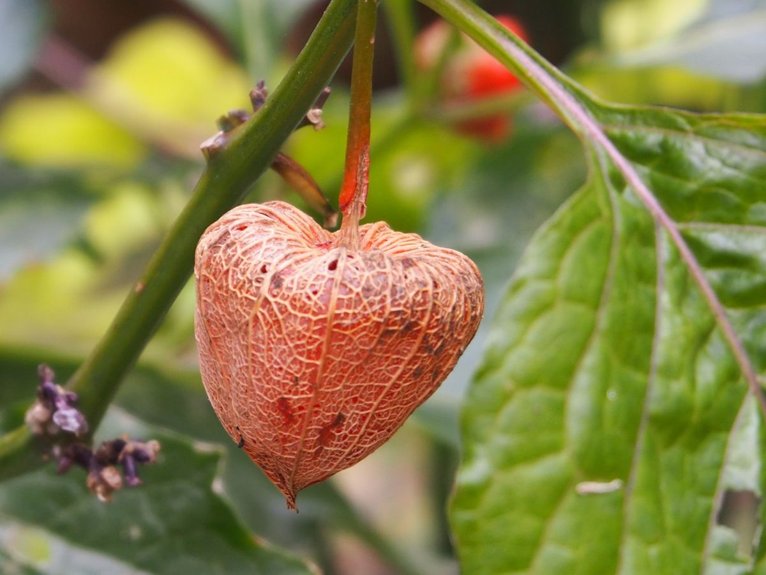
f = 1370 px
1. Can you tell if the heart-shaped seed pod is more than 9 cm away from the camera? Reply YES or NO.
YES.
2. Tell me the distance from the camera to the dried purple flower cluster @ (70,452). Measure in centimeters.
The camera sees the dried purple flower cluster @ (70,452) at a depth of 21.7 cm.
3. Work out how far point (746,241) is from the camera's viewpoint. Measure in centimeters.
Along the camera's viewing axis, point (746,241) is 23.3 cm out.
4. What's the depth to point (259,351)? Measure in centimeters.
Point (259,351) has a depth from the camera of 19.7 cm.
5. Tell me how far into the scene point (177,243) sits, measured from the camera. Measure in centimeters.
Along the camera's viewing axis, point (177,243) is 20.8 cm out.
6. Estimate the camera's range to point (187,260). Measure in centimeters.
The distance between the lens and point (187,260) is 20.8 cm.
